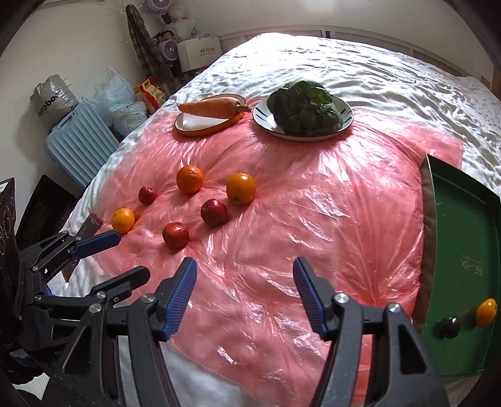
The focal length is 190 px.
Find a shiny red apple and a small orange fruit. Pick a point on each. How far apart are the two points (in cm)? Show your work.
Shiny red apple: pixel (213, 212), depth ≈ 23.3 cm
Small orange fruit: pixel (240, 185), depth ≈ 24.1 cm
Gap in the image plane ≈ 4.8 cm
Depth gap = 24.1 - 23.3 = 0.8 cm
Straight-line distance = sqrt(gap in the image plane^2 + depth gap^2) = sqrt(4.8^2 + 0.8^2) = 4.9 cm
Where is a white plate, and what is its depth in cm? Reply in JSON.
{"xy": [261, 115], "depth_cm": 35.4}
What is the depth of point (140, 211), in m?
0.298
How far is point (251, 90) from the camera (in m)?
0.432
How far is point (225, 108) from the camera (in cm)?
35.4
